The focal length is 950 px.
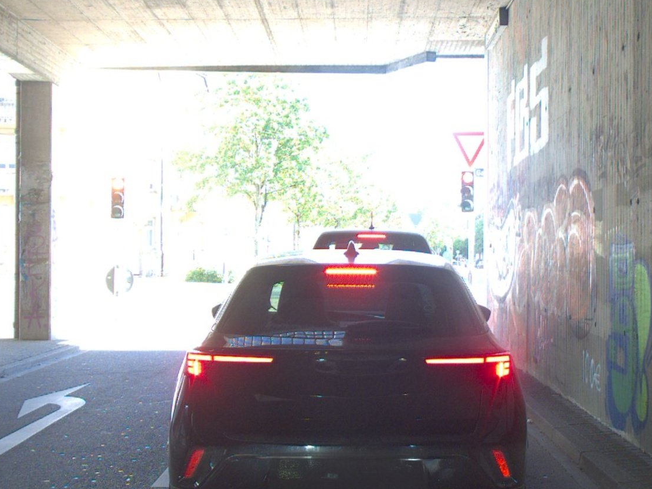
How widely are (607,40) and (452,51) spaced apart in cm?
840

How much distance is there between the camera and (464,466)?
4.38m

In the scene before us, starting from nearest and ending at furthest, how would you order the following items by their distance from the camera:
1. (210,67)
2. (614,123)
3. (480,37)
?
(614,123), (480,37), (210,67)

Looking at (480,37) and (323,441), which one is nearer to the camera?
(323,441)

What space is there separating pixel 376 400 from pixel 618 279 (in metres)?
4.22

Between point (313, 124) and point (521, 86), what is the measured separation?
1766 inches

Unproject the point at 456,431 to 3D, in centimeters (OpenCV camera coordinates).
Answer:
(59, 81, 428)

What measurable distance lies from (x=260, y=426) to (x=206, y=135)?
177ft

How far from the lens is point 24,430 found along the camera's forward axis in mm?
8321

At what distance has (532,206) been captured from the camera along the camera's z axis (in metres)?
11.7

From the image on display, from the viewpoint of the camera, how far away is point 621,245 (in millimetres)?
7831

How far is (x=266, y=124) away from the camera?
2191 inches

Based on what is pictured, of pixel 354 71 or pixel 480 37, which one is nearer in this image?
pixel 480 37

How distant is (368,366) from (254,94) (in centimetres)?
5177

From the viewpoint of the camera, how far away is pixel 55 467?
22.7ft

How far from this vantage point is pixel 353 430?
4.24 meters

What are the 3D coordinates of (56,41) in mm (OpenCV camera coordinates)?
(-4269, -3074, 15431)

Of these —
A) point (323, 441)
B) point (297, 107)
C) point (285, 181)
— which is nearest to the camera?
point (323, 441)

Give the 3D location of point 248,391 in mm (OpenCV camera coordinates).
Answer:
(-349, 640, 4351)

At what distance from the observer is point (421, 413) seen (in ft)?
14.0

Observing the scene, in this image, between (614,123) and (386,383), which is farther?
(614,123)

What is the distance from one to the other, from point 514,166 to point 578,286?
4040mm

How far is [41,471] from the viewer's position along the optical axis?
6.86m
